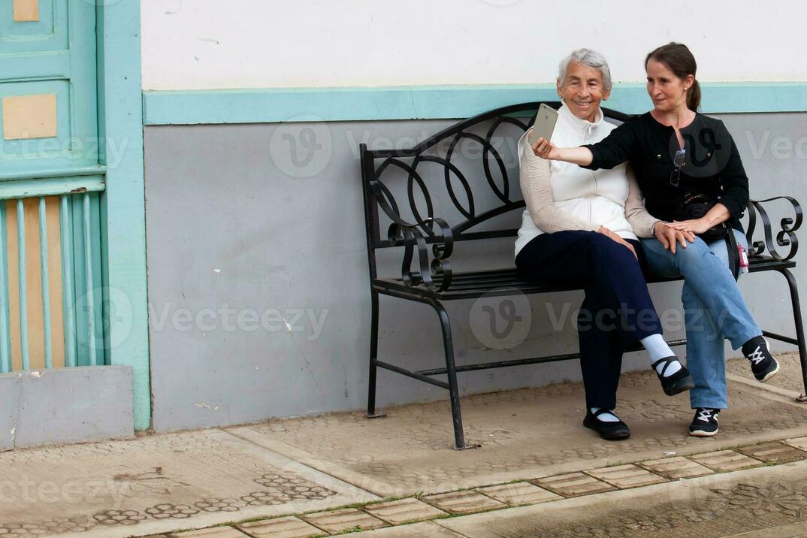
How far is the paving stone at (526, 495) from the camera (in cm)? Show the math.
Edges: (481, 490), (561, 499)
True size ≈ 27.9 cm
Size in the image = sqrt((561 - 481)^2 + (499 - 490)^2) = 81 px
Focal length ≈ 1350 px
Depth = focal length * true size / size in the image = 1350 * 27.9 / 81 = 465.0 cm
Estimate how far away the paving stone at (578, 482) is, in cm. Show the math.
Edges: (533, 481), (614, 487)
True size ≈ 28.7 cm
Size in the image = sqrt((614 - 533)^2 + (487 - 481)^2) = 81 px
Depth = focal length * true size / size in the image = 1350 * 28.7 / 81 = 478.3 cm
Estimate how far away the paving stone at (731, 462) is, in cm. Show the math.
Edges: (691, 458), (763, 464)
True size ≈ 27.3 cm
Size in the image = sqrt((763 - 691)^2 + (464 - 458)^2) = 72 px
Depth = focal length * true size / size in the image = 1350 * 27.3 / 72 = 511.9 cm
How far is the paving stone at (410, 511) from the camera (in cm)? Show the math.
Edges: (363, 507), (447, 513)
True size ≈ 27.6 cm
Size in the image = sqrt((447 - 363)^2 + (513 - 507)^2) = 84 px
Depth = focal length * true size / size in the image = 1350 * 27.6 / 84 = 443.6 cm
